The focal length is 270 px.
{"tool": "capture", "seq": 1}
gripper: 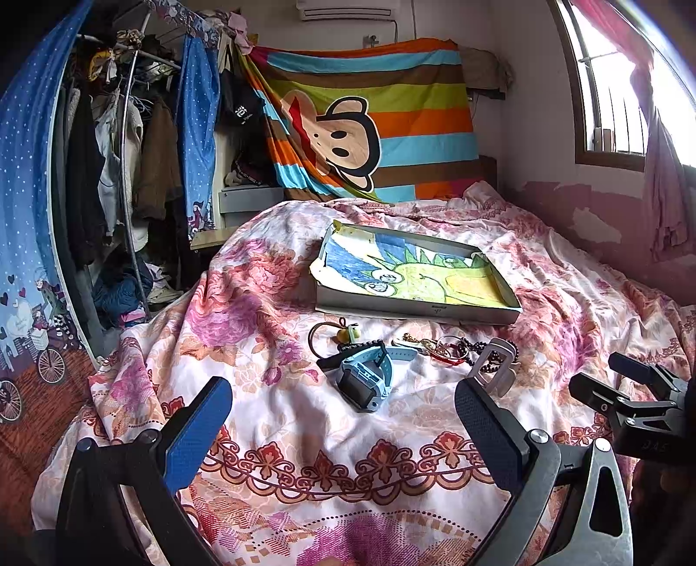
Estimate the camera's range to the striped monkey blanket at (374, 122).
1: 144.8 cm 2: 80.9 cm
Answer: 1: 144.8 cm
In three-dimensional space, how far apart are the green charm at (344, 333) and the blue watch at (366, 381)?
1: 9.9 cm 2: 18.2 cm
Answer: 1: 9.9 cm
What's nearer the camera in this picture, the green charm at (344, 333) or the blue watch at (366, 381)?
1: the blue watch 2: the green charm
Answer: 1: the blue watch
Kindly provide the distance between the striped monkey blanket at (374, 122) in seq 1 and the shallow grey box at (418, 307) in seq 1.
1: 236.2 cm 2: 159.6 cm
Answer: 2: 159.6 cm
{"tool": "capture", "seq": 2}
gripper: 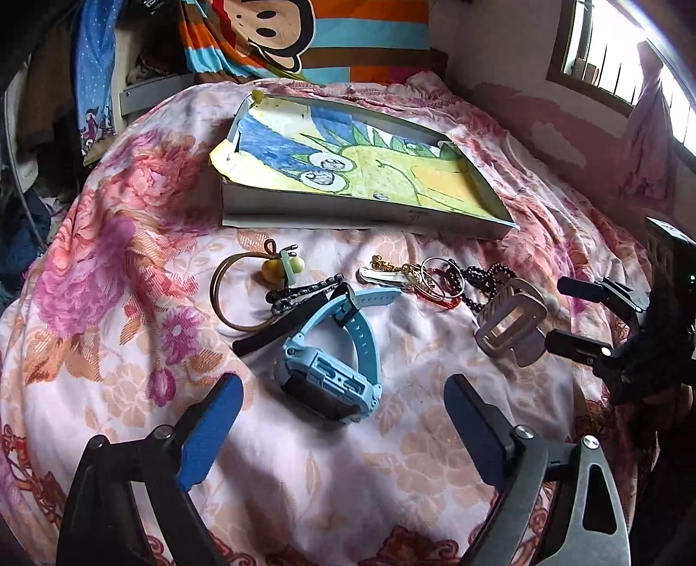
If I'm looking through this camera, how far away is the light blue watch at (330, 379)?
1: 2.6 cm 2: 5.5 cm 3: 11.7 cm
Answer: 3: 11.7 cm
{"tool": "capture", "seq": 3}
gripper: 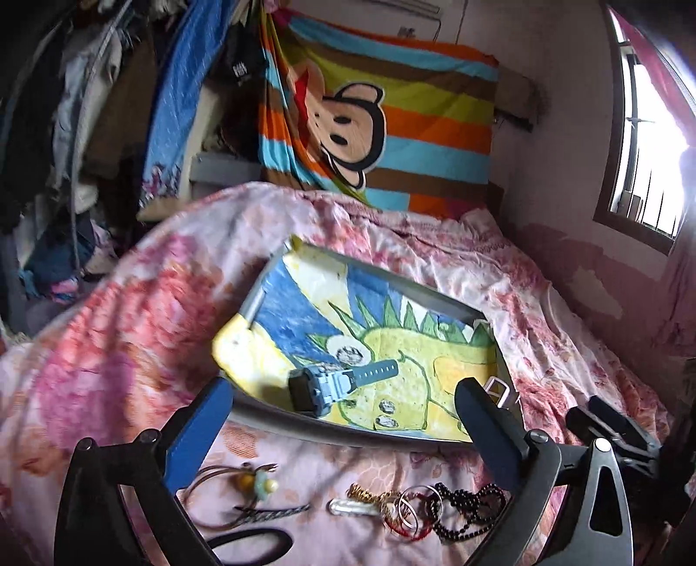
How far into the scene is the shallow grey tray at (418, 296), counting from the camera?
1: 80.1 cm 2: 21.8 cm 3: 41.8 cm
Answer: 3: 41.8 cm
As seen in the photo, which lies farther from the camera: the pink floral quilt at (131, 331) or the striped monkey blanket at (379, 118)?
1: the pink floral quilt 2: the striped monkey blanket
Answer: 2: the striped monkey blanket
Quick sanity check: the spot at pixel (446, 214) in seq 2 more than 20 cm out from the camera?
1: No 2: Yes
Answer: 2: Yes
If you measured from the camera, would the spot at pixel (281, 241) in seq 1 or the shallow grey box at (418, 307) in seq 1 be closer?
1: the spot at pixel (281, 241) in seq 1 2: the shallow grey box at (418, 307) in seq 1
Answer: 2: the shallow grey box at (418, 307) in seq 1
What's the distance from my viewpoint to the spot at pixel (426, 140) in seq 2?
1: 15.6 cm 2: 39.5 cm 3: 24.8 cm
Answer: 2: 39.5 cm
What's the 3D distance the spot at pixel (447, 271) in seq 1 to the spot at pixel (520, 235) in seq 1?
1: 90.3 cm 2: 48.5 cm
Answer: 1: 90.3 cm
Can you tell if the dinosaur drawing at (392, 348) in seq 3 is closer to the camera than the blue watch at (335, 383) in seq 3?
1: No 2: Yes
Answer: 1: No
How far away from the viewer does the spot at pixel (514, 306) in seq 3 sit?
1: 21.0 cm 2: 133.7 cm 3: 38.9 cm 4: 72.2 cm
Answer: 4: 72.2 cm
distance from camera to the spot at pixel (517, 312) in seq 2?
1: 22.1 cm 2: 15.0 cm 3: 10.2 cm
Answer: 1: 22.1 cm
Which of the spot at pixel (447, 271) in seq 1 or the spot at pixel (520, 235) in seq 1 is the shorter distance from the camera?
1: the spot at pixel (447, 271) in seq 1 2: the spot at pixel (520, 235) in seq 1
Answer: 1: the spot at pixel (447, 271) in seq 1
